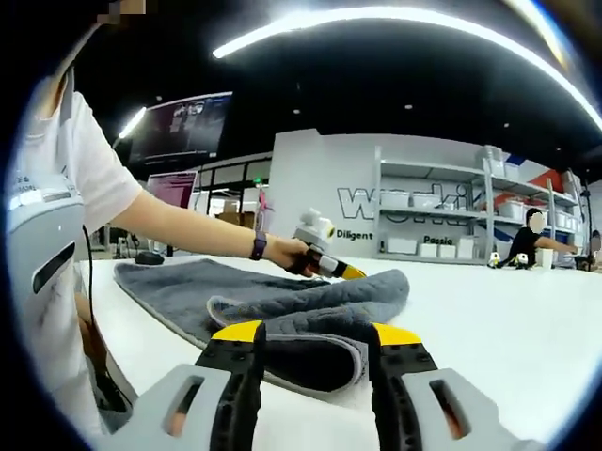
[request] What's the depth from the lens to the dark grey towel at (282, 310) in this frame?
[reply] It's about 0.232 m away.
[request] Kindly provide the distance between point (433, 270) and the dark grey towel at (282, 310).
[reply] The distance is about 0.804 m.
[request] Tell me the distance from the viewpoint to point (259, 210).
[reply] 2.782 m from the camera.
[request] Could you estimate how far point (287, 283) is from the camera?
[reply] That's 0.427 m.
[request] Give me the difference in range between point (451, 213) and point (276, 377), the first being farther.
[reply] Approximately 1.762 m.
